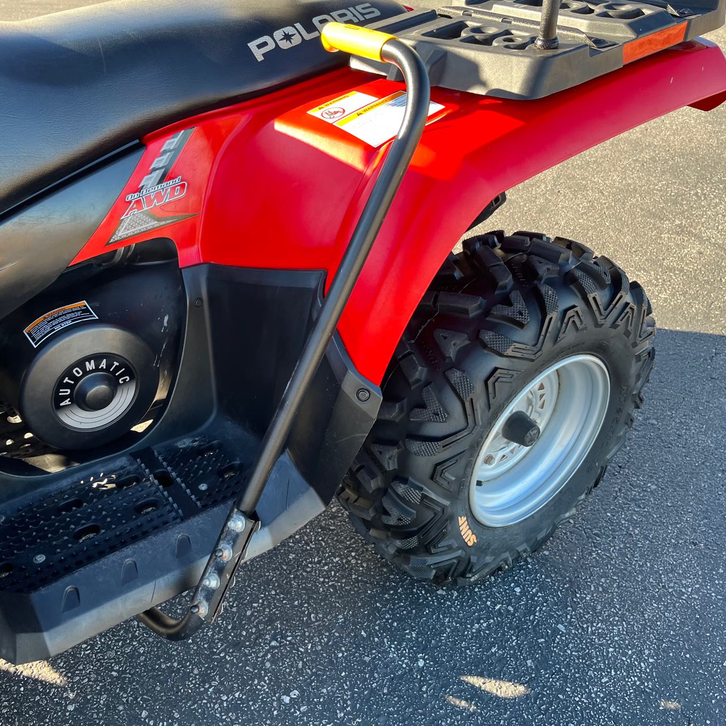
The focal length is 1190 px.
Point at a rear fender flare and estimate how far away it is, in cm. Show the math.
Pixel: (502, 168)
Endpoints: (338, 326), (702, 40)
Size in pixels = √((702 - 338)² + (326 - 40)²) = 463 px
Physical size ≈ 63.7 cm
Depth = focal length × physical size / size in pixels = 1190 × 63.7 / 463 = 163.7 cm
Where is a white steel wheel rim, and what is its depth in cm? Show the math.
Pixel: (552, 452)
Endpoints: (483, 523), (600, 360)
Size in pixels = √((600 - 483)² + (523 - 360)²) = 201 px
Physical size ≈ 34.0 cm
Depth = focal length × physical size / size in pixels = 1190 × 34.0 / 201 = 201.3 cm
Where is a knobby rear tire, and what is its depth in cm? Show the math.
Pixel: (473, 390)
Endpoints: (392, 560), (586, 246)
Size in pixels = √((586 - 392)² + (560 - 246)²) = 369 px
Physical size ≈ 54.8 cm
Depth = focal length × physical size / size in pixels = 1190 × 54.8 / 369 = 176.7 cm
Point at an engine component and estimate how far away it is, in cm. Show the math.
Pixel: (93, 354)
Endpoints: (21, 415), (180, 278)
Size in pixels = √((180 - 21)² + (415 - 278)²) = 210 px
Physical size ≈ 29.8 cm
Depth = focal length × physical size / size in pixels = 1190 × 29.8 / 210 = 168.9 cm
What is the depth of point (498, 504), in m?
2.008
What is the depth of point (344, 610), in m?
1.949
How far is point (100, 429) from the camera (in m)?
1.754
